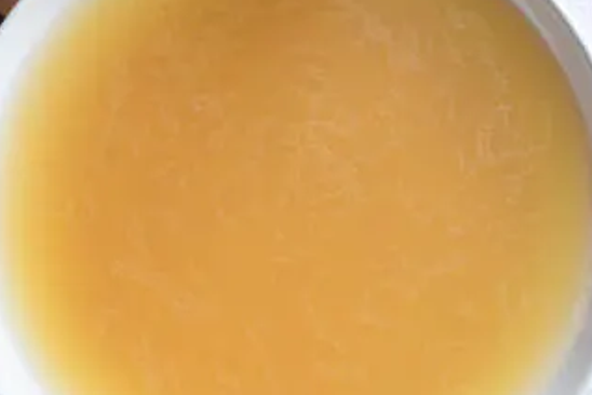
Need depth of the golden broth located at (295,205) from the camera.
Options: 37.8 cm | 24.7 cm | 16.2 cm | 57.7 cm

57.7 cm

